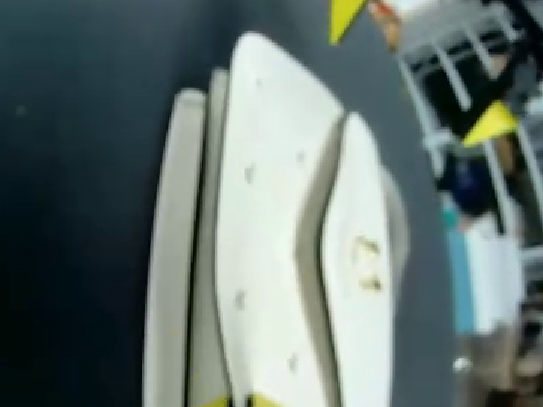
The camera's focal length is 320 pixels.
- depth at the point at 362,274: 158 mm
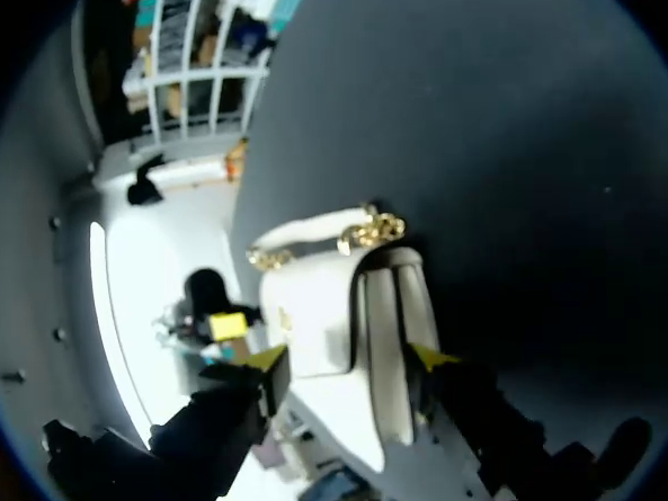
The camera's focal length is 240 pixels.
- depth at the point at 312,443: 2391 mm
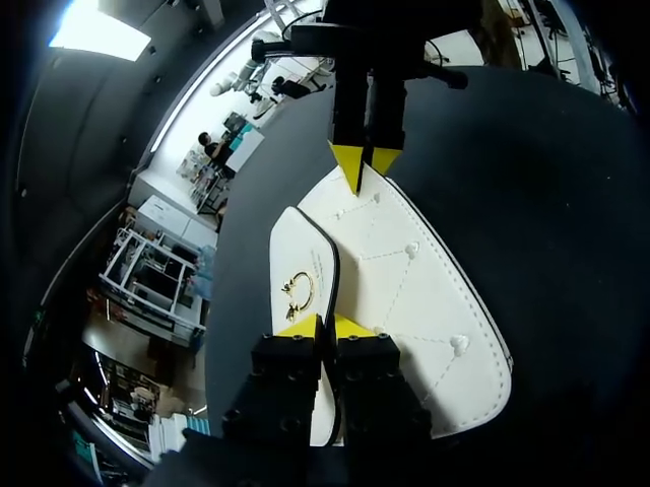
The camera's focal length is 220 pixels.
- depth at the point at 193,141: 4221 mm
